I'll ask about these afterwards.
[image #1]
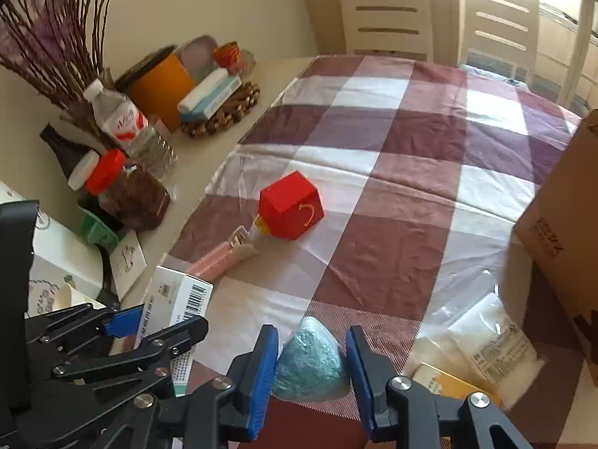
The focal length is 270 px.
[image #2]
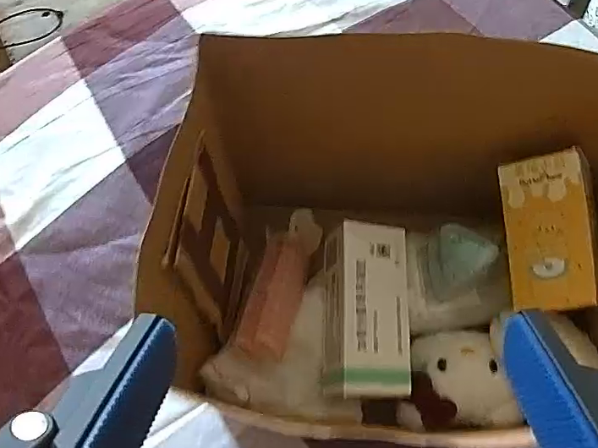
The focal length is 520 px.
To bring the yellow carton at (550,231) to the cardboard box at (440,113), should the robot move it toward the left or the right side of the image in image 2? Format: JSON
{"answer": "left"}
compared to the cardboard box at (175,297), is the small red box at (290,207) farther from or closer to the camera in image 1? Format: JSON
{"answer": "farther"}
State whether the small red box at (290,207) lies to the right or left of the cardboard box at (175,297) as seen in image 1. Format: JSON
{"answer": "right"}
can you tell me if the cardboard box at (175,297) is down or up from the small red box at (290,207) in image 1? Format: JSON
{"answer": "down"}
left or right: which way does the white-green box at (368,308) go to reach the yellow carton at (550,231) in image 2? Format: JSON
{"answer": "right"}
